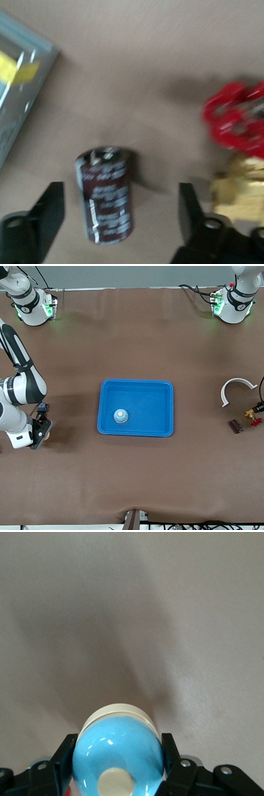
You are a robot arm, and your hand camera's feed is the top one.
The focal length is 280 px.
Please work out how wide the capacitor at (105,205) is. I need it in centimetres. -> 2.6cm
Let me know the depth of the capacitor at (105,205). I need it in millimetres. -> 149mm
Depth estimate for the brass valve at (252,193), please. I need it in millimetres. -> 136mm
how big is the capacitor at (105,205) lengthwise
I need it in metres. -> 0.052m
